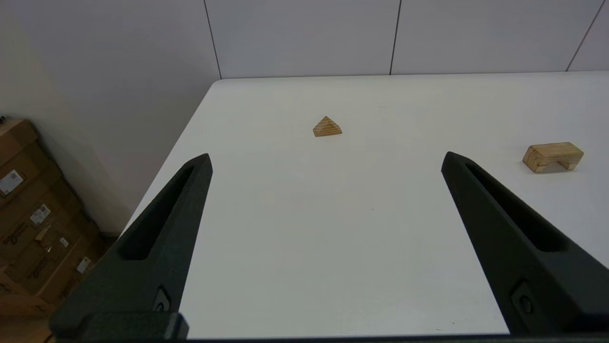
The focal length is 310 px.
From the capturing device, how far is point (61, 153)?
38.05 inches

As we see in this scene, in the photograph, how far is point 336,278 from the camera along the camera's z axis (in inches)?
12.63

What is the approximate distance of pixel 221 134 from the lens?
54.1cm

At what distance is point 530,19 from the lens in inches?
25.06

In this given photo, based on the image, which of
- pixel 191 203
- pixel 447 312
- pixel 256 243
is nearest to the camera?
pixel 191 203

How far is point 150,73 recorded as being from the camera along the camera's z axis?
733mm

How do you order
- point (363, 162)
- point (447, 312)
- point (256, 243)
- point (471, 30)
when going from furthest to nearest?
point (471, 30) → point (363, 162) → point (256, 243) → point (447, 312)

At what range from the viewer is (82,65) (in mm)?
723

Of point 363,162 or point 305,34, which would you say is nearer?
point 363,162

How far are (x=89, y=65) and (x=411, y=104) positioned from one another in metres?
0.746

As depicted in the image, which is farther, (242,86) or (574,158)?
(242,86)

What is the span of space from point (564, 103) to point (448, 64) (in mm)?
237

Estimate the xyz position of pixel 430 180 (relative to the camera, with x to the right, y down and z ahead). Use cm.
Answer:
(17.1, 0.7, 43.3)

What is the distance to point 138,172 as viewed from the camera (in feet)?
3.078

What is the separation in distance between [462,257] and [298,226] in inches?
7.41

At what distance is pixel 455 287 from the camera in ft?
1.015

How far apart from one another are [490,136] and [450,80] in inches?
9.03

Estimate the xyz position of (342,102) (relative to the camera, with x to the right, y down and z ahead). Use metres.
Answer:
(0.067, -0.148, 0.618)

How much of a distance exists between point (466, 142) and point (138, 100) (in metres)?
0.762

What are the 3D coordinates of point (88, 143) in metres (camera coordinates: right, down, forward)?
(-0.675, -0.098, 0.929)

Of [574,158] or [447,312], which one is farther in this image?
[574,158]

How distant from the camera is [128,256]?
0.074m

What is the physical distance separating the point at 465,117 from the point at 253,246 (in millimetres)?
449
